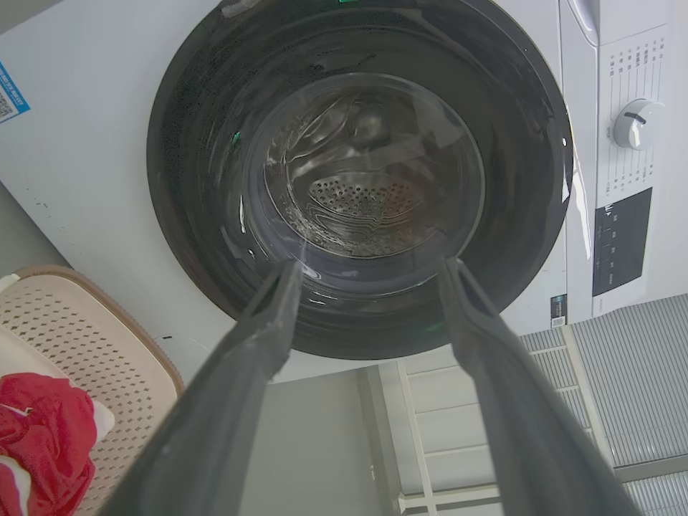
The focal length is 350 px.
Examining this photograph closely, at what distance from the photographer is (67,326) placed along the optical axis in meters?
0.480

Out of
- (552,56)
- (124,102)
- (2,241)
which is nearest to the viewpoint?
(552,56)

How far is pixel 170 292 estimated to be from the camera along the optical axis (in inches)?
22.17

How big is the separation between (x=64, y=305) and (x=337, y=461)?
1.182 metres

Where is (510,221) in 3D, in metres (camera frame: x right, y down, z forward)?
(0.205, -0.045, 0.418)

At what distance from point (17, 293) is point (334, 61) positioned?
43.9 centimetres

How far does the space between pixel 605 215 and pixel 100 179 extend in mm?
661

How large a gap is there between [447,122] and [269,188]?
251 mm

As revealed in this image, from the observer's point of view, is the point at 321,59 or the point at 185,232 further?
the point at 185,232

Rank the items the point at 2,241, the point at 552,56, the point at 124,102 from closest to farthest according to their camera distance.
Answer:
the point at 552,56, the point at 124,102, the point at 2,241

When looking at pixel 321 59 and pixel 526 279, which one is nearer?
pixel 321 59

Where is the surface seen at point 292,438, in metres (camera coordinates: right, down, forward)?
(-0.153, 0.542, 1.083)

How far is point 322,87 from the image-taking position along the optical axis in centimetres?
39.1

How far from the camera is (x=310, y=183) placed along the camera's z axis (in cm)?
49.3

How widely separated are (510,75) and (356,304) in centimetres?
35.1

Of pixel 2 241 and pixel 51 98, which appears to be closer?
pixel 51 98

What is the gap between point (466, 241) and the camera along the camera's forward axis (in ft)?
1.519

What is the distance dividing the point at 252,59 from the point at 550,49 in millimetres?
307

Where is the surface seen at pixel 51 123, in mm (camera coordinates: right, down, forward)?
(-348, -160, 430)

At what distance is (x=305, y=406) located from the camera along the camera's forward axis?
1.211m

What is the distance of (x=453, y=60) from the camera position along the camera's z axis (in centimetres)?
33.5

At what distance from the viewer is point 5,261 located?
492 millimetres

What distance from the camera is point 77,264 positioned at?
0.548 m
